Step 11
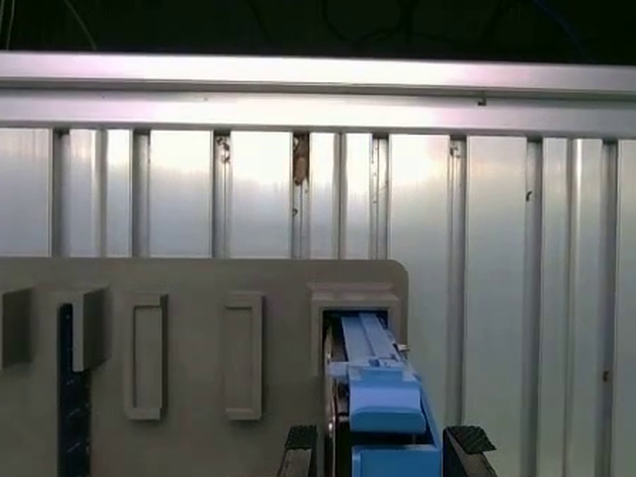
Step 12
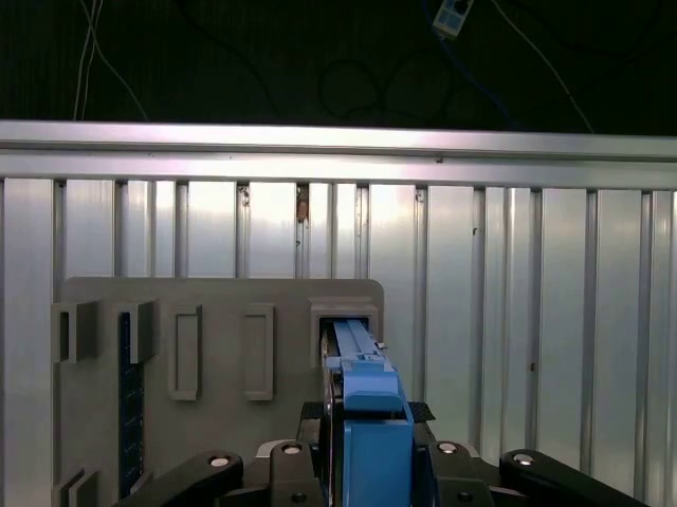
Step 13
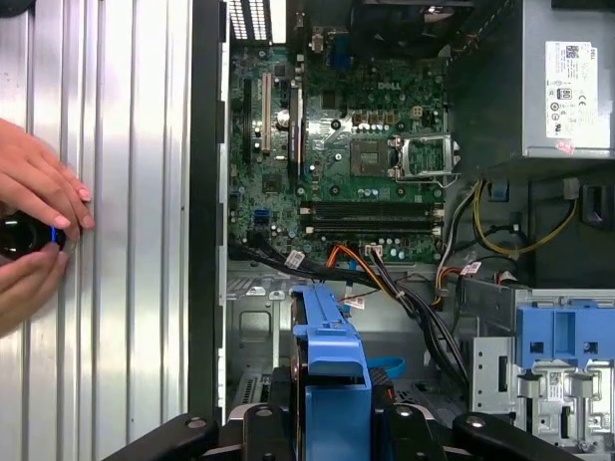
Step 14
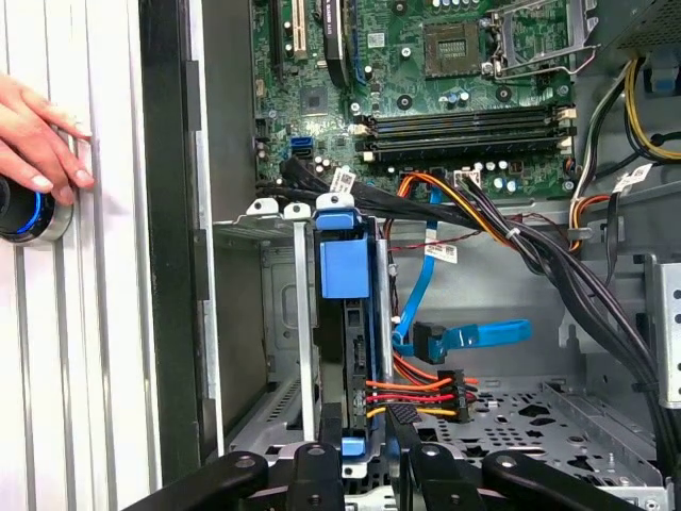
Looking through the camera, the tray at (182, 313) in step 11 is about 28 centimeters away.
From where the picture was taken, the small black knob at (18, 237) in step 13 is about 40 centimeters away.
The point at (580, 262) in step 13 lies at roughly 38 centimeters from the camera.
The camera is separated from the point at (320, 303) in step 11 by 25 centimeters.
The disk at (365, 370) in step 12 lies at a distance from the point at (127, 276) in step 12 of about 20 centimeters.
